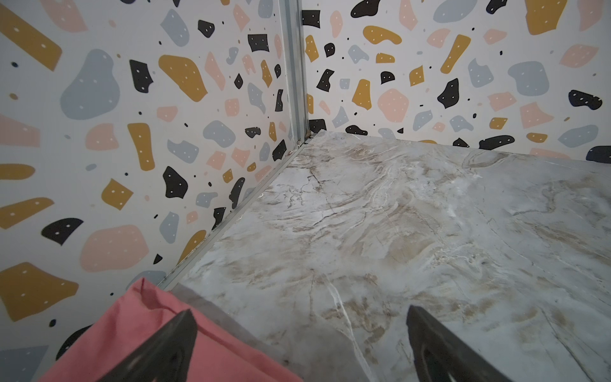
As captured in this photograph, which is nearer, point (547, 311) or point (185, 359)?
point (185, 359)

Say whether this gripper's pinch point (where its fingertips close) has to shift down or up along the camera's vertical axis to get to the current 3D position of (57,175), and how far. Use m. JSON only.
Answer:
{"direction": "up", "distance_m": 0.071}

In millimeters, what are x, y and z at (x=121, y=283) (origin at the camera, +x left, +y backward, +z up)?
(208, -247, -91)

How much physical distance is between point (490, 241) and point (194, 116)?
38.5cm

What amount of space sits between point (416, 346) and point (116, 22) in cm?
32.6

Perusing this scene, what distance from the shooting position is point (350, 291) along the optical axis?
20.7cm

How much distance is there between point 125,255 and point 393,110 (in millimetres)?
482

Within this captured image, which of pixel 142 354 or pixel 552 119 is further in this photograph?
pixel 552 119

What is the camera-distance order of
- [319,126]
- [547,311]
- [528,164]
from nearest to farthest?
[547,311], [528,164], [319,126]

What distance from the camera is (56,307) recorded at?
0.201 metres

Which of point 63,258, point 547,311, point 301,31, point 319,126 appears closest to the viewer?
point 547,311

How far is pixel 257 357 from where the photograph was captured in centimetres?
16.1

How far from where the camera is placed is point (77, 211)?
0.665 ft

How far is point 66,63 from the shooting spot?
0.179 metres

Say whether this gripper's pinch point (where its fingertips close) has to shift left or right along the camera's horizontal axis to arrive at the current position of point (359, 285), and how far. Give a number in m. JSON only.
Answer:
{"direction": "right", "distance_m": 0.058}

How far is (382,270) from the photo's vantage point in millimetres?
220

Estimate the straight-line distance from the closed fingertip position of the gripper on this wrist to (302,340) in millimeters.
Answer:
104

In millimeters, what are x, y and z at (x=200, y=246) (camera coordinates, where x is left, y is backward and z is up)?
(154, -327, -67)

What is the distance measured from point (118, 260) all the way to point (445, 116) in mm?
537

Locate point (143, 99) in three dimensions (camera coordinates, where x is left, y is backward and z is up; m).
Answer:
(0.171, -0.232, 0.102)

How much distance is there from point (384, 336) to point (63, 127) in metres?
0.318

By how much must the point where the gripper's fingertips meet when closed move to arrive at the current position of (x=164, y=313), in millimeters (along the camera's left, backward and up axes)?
(115, -87, -39)

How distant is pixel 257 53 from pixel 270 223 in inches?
10.89

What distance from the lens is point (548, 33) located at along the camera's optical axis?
0.294 metres

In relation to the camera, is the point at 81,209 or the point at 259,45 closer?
the point at 81,209

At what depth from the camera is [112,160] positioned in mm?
218

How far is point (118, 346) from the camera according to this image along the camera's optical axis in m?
0.170
